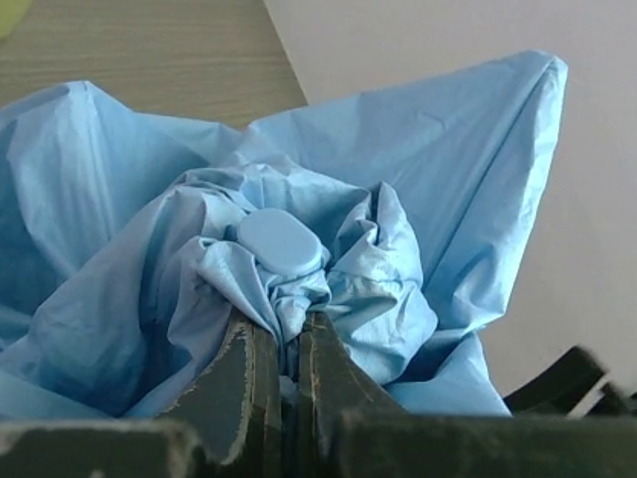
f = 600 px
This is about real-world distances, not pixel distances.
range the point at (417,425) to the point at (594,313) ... 73.2 centimetres
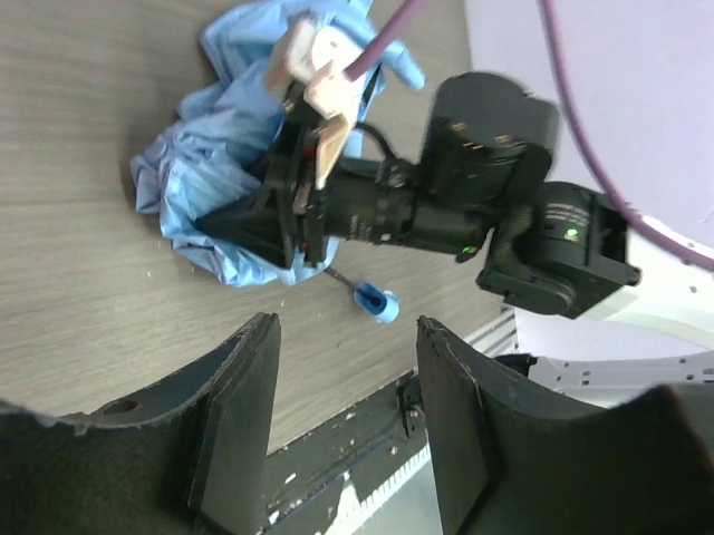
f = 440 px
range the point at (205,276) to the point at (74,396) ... 11.9 centimetres
